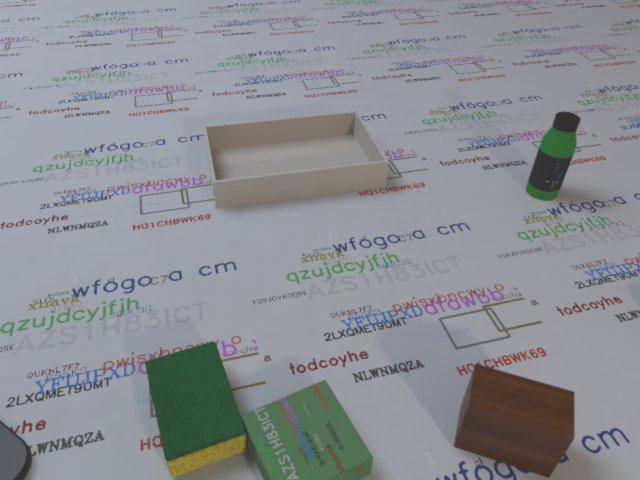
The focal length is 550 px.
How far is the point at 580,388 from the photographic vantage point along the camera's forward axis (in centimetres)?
51.5

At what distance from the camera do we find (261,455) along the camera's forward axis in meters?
0.43

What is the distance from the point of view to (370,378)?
0.52 m

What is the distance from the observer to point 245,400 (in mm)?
497

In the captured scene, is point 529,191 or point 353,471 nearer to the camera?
point 353,471

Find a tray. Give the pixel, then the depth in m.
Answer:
(292, 153), 0.808 m

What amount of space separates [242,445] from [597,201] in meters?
0.57

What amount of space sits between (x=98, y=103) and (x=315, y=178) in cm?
44.4

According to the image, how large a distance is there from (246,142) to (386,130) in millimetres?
225

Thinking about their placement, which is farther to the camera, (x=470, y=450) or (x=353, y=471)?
(x=470, y=450)

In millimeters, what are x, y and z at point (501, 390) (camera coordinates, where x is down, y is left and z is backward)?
(120, -145, -434)

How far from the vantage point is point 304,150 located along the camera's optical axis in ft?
2.67

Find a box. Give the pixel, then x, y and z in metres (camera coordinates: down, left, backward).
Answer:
(306, 438), at (0.160, 0.011, -0.440)

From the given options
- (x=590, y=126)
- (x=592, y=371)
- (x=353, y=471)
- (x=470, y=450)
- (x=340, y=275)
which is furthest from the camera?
(x=590, y=126)

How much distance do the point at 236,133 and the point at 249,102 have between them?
151 millimetres

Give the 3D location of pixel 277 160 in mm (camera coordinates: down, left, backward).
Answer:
(-116, 62, -793)

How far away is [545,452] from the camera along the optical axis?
1.406 feet

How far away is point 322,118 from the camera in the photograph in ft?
2.70

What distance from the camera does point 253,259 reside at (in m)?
0.64
